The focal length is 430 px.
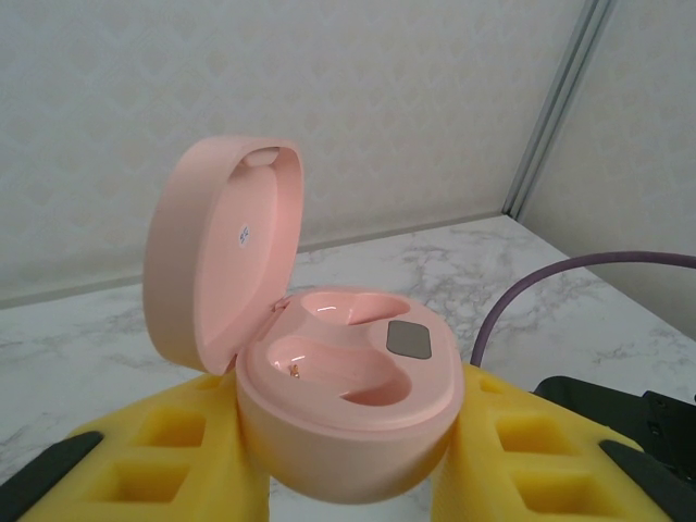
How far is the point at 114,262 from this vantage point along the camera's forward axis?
55.5cm

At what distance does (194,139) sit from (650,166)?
0.72 metres

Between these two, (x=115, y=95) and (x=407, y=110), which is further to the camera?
(x=407, y=110)

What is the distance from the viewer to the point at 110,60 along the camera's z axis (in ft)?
1.38

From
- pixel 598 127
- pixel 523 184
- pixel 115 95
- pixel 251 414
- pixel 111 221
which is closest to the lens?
pixel 251 414

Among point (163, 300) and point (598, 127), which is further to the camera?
point (598, 127)

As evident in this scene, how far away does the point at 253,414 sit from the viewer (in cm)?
7.0

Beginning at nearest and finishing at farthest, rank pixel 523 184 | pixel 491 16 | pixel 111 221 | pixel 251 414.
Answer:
pixel 251 414, pixel 111 221, pixel 491 16, pixel 523 184

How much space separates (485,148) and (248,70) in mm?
482

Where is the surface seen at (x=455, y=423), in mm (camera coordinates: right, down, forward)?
(19, 28, 72)

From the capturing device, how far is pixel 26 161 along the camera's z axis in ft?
1.43

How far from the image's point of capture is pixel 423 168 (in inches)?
29.10

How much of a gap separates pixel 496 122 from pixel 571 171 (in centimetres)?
19.1

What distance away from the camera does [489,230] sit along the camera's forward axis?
821 mm

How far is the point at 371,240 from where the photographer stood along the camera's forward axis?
71.9cm

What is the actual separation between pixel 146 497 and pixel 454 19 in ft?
2.20

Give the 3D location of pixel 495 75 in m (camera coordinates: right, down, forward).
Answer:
(0.247, -0.304, 0.695)

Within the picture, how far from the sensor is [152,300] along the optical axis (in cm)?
7.2

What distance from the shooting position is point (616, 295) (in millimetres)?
701

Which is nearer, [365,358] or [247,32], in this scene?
[365,358]

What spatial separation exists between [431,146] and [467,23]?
7.36 inches

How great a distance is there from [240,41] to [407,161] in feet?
1.10

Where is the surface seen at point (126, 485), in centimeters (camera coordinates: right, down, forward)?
(-3.2, 3.2, 6.1)
